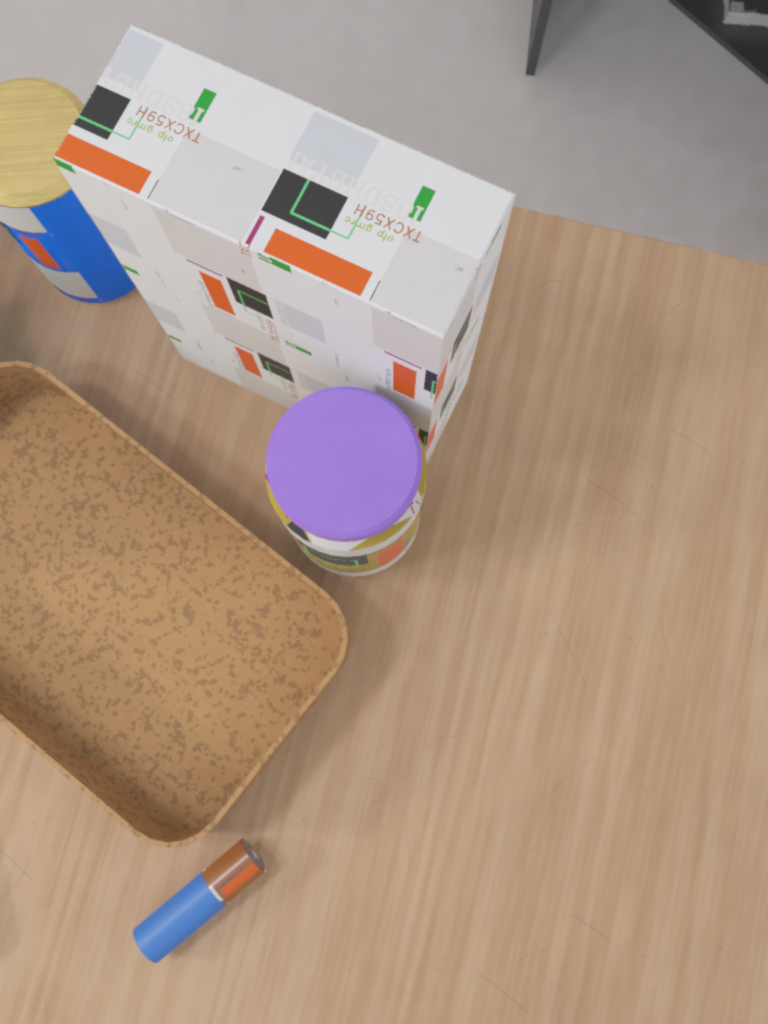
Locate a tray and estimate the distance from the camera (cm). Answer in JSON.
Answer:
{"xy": [143, 621], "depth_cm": 51.1}

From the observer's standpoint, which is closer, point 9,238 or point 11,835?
point 11,835

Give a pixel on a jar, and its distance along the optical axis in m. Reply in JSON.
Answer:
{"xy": [347, 479], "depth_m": 0.394}

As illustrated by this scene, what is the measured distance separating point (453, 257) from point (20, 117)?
242 mm

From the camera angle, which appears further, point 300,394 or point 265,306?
point 300,394

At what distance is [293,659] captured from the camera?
19.97 inches

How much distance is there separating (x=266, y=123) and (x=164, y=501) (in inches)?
9.65

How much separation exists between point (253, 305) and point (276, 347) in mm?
45

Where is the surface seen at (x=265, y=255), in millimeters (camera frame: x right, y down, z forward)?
(-41, -89, 325)

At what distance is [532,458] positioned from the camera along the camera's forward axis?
531 mm

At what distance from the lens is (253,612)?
51.2 cm

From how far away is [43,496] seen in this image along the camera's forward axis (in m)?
0.52

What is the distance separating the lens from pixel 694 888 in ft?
1.61

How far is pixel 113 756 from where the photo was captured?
0.50 metres

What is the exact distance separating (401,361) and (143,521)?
22.0 centimetres

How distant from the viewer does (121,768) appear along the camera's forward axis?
498 millimetres

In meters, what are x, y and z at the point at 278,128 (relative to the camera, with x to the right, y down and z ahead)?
(-0.037, -0.136, 0.332)

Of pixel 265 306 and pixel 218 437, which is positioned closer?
pixel 265 306

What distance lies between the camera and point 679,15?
1.44 m
